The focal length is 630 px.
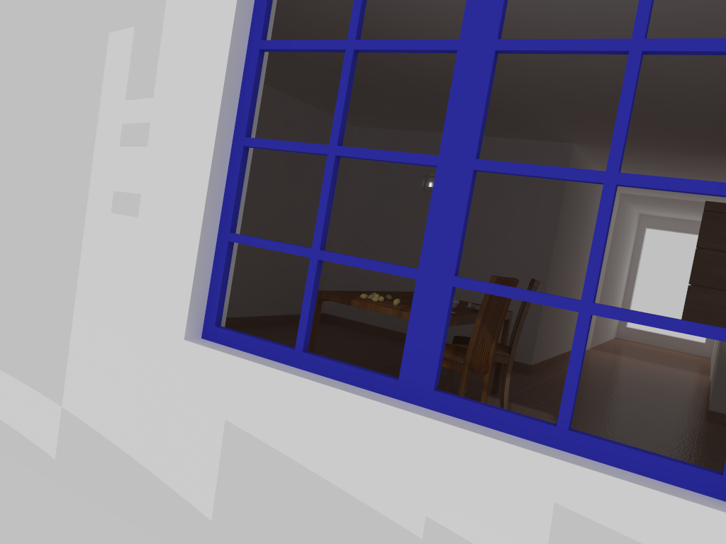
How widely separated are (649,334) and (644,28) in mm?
11905

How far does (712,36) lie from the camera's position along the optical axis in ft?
10.7

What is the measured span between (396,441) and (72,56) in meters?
2.00

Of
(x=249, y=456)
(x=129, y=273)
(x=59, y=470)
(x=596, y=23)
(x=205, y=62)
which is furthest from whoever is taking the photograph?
(x=596, y=23)

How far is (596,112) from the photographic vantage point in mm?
5197

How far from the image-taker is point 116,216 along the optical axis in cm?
238

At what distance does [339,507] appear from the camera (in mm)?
1858

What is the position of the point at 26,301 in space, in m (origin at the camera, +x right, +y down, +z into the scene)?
(-1.41, 0.12, 2.63)

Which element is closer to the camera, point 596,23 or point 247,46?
point 247,46

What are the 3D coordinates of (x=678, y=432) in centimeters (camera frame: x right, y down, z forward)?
(263, 134, 523)

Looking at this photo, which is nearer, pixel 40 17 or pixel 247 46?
pixel 247 46

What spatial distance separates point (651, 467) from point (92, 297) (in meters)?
2.00

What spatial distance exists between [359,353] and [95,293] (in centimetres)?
404

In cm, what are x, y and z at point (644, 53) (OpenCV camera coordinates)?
(71, -55, 159)

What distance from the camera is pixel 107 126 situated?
2.42 m

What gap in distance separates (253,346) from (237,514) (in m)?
0.55

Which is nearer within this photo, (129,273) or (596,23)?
(129,273)

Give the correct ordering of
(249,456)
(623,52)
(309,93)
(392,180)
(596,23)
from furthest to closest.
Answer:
(392,180)
(309,93)
(596,23)
(249,456)
(623,52)

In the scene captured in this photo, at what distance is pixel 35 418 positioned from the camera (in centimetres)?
258

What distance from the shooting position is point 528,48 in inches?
67.4

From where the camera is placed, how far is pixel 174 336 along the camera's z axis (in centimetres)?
221

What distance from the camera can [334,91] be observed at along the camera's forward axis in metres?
6.12

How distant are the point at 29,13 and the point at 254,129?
124 cm
